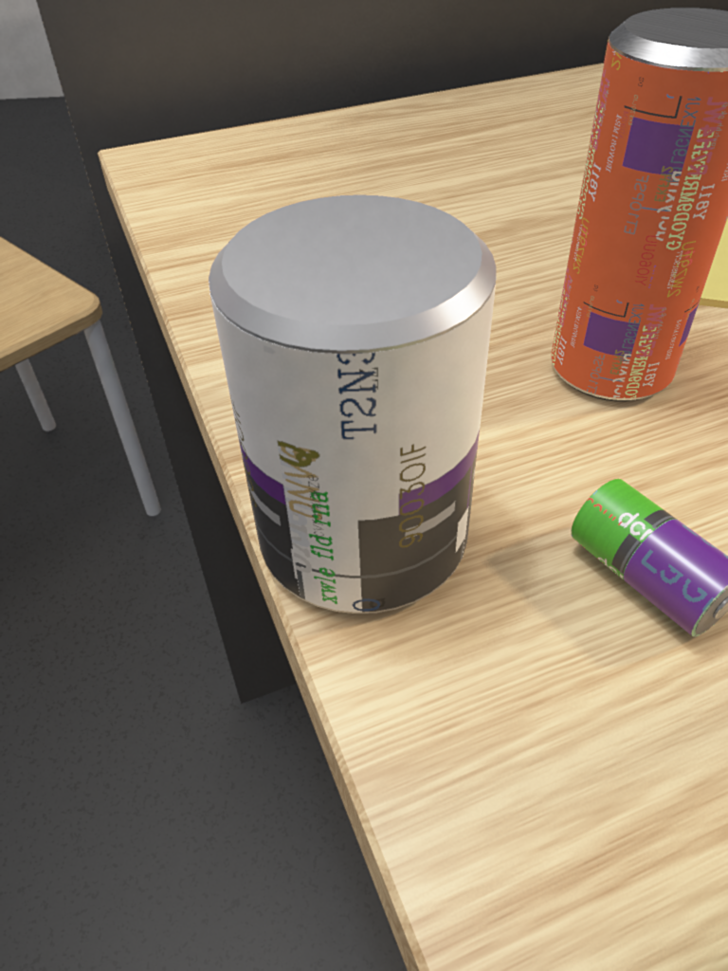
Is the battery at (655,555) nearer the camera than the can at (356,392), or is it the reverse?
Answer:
The can.
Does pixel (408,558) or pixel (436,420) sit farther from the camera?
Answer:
Pixel (408,558).
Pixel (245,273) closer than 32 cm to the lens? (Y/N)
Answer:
Y.
